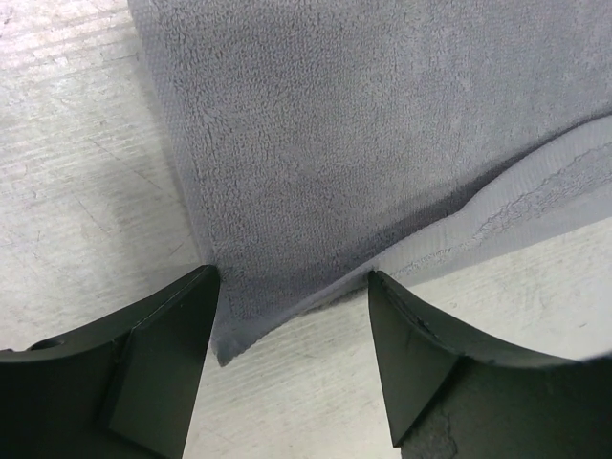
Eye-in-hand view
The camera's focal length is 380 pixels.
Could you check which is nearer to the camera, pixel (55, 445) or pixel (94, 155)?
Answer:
pixel (55, 445)
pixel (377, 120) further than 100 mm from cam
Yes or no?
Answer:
yes
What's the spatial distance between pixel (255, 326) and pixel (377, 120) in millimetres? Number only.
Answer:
102
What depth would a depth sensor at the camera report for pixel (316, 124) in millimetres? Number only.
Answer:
141
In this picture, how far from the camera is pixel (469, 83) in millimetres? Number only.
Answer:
152
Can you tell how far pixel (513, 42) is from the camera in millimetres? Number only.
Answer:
151
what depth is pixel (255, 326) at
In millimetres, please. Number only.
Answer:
169
